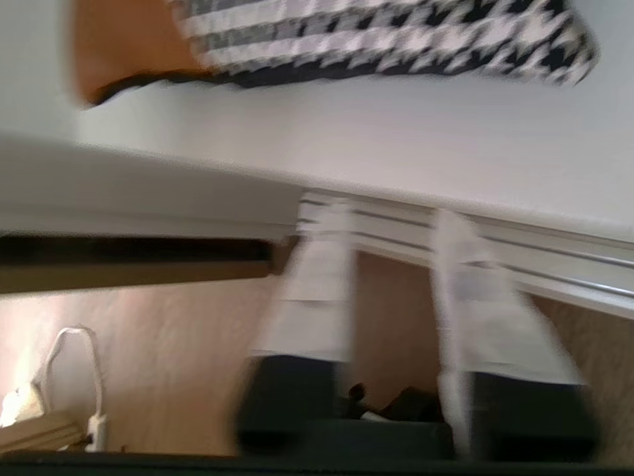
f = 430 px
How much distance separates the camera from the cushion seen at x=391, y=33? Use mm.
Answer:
approximately 213 mm
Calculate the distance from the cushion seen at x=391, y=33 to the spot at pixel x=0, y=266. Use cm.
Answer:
approximately 70.3 cm
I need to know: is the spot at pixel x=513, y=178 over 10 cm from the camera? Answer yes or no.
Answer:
yes
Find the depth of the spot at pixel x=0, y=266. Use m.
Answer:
approximately 0.673 m
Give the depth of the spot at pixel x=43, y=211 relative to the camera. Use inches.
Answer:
approximately 22.6 in
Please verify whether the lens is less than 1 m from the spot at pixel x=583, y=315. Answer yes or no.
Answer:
yes
